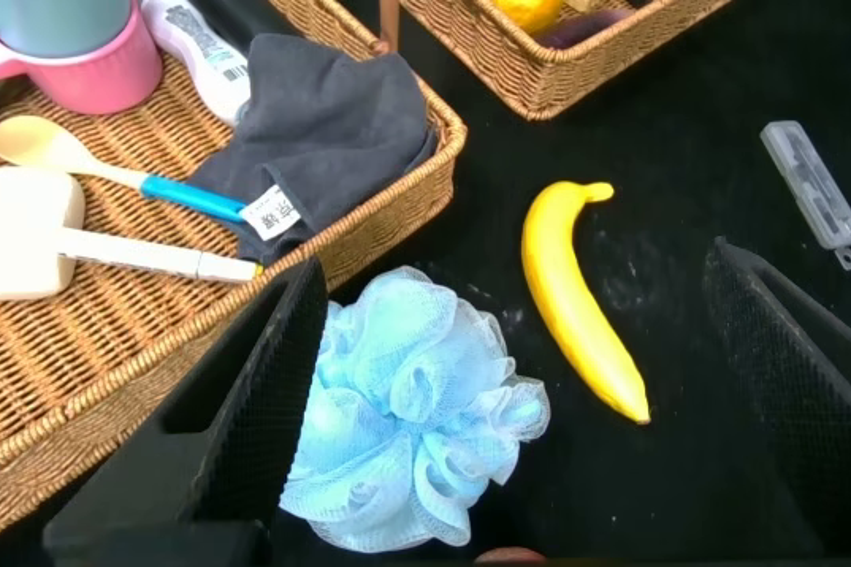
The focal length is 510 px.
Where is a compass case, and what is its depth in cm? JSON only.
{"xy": [810, 179], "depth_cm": 44.2}
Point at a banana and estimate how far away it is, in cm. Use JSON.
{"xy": [579, 298], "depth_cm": 34.1}
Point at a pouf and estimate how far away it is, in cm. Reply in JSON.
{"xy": [408, 407], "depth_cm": 22.6}
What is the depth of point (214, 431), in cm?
7.5
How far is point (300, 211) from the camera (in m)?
0.314
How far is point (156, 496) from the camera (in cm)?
6.6
